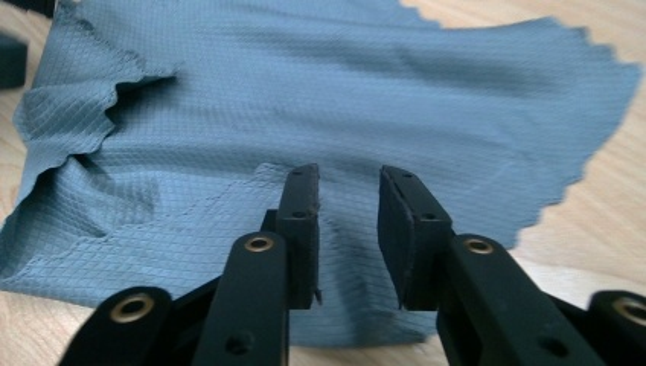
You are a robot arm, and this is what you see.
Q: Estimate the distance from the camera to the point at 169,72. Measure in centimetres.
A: 15.2cm
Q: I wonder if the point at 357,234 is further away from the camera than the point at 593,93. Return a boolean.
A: false
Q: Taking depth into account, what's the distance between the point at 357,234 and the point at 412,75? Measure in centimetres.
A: 8.6cm
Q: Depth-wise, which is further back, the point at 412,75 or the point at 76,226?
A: the point at 412,75
